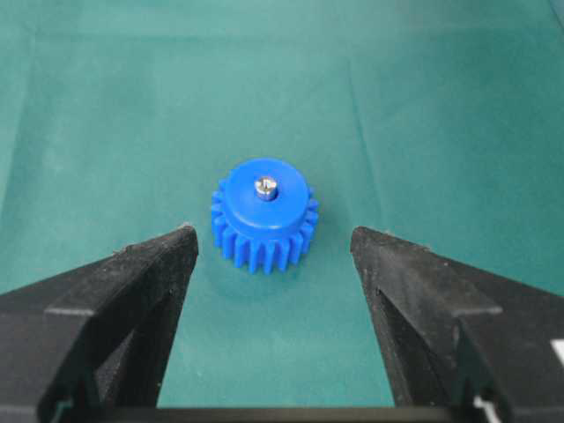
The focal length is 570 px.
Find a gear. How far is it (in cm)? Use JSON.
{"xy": [265, 206], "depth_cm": 32.6}
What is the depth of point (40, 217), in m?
0.358
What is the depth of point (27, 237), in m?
0.350
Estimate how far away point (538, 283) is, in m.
0.366
